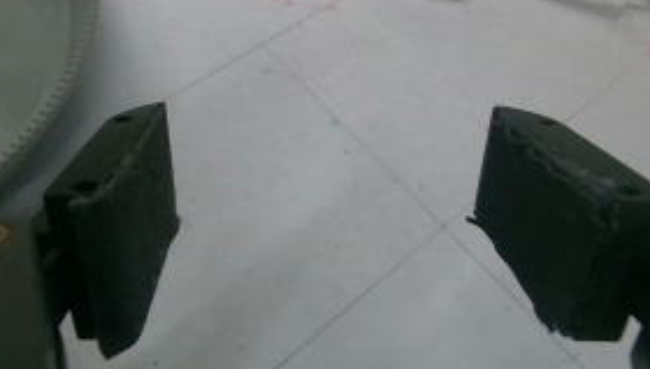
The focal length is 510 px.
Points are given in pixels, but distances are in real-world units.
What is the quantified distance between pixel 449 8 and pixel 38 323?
0.614ft

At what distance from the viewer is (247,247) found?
152 millimetres

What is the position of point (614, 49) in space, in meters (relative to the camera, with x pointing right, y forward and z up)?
(0.110, 0.198, 0.051)

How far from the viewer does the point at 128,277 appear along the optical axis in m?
0.08

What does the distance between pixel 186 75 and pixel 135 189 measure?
0.338 feet

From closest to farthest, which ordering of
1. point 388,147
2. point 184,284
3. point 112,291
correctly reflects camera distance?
point 112,291, point 184,284, point 388,147

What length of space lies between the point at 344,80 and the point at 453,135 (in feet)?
0.14

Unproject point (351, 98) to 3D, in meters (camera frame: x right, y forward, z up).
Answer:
(0.009, 0.179, 0.030)

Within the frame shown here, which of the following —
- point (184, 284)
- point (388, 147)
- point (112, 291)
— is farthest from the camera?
point (388, 147)

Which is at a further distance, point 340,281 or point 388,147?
point 388,147

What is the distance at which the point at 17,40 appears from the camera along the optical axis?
0.585 feet

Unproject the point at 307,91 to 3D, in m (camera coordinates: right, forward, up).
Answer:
(-0.006, 0.179, 0.033)

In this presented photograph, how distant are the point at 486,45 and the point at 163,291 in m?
0.15

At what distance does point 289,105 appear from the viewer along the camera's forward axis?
176 mm

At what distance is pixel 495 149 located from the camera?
10.3 centimetres

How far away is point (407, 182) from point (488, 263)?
1.39 inches

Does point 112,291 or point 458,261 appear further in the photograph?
point 458,261

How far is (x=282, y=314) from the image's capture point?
0.471ft

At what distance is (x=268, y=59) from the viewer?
0.605ft

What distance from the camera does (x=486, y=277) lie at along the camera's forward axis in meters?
0.15

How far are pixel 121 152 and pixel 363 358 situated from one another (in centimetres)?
8.9

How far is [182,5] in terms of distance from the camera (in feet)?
0.63

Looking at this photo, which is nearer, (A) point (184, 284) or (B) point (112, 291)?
(B) point (112, 291)
